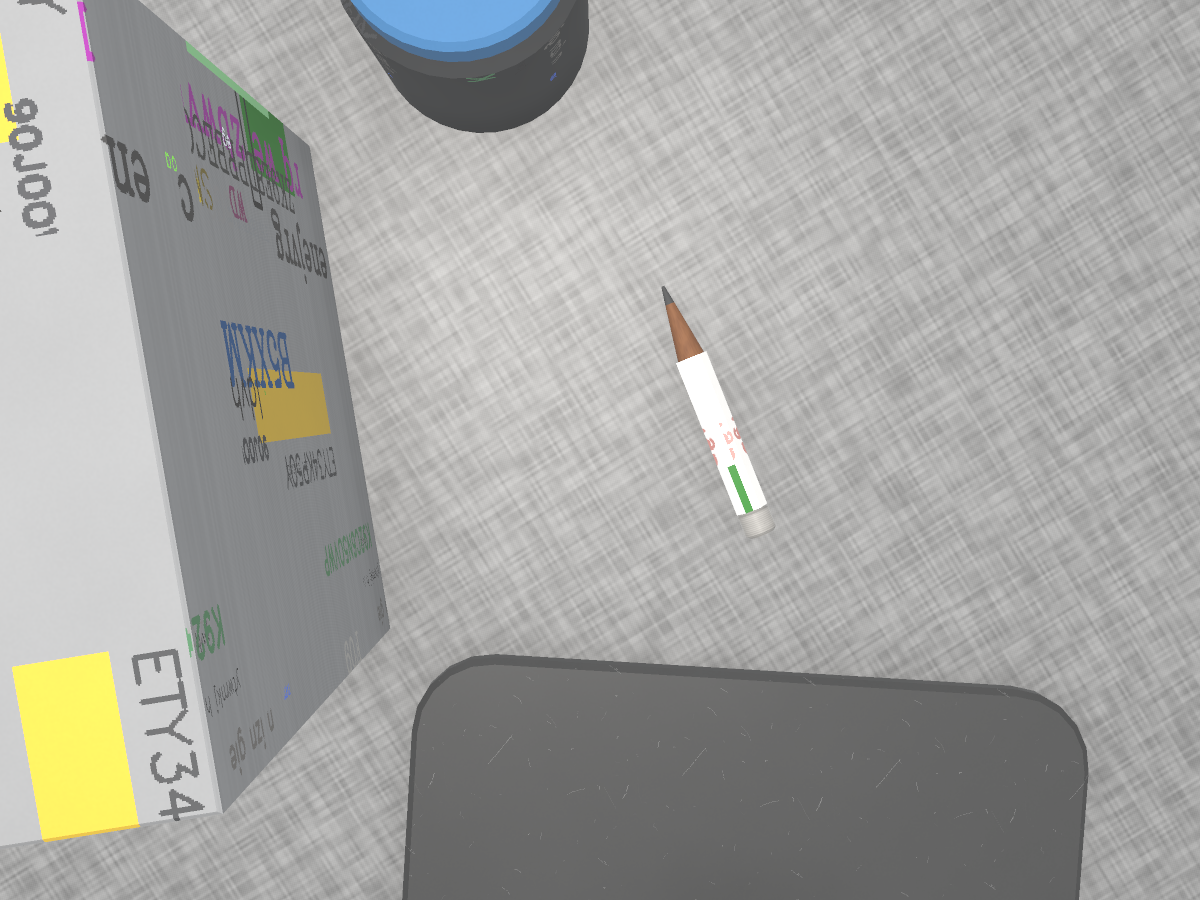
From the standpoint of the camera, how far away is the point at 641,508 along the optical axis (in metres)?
0.476

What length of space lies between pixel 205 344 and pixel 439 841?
22.4cm

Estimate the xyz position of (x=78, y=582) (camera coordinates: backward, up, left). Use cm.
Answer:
(-26.3, -2.4, 9.5)

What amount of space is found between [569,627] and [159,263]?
0.756ft

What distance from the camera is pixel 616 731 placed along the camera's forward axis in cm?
46.9

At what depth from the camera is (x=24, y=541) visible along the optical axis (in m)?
0.263

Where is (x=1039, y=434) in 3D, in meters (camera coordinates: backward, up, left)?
(-0.475, 0.005, -0.144)

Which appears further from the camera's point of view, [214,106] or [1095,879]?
[1095,879]

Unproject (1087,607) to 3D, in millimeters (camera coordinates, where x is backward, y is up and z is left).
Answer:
(-477, -52, -160)

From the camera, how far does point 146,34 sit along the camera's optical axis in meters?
0.299

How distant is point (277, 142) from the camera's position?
41.9cm

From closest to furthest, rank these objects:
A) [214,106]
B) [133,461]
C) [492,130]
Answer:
[133,461] < [214,106] < [492,130]

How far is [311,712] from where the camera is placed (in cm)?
34.8

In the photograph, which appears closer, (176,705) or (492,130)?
(176,705)

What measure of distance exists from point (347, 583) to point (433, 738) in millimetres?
78

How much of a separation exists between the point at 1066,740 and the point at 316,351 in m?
0.268

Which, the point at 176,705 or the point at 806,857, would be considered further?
the point at 806,857

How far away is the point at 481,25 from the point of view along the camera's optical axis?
365 mm

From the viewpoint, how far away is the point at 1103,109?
47.1 cm

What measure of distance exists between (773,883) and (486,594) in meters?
0.132

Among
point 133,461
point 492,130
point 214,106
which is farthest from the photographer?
point 492,130

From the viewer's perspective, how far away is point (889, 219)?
0.473 metres

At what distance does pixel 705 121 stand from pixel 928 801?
23.2 centimetres
